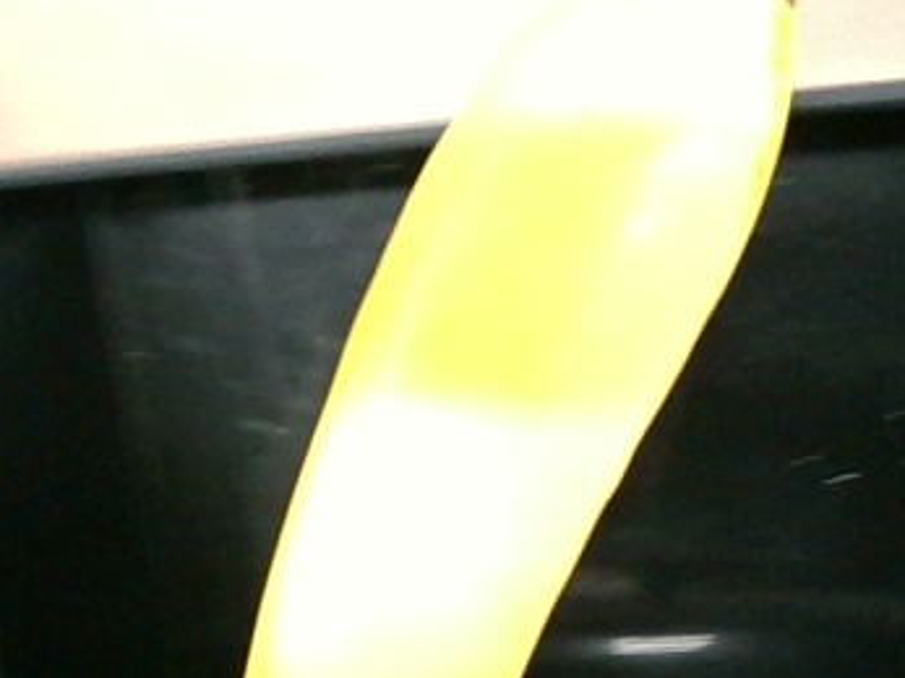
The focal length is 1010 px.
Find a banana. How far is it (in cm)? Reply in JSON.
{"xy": [580, 215], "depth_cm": 10.0}
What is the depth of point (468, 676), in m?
0.118
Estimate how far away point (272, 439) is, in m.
0.337
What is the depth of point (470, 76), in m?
0.293
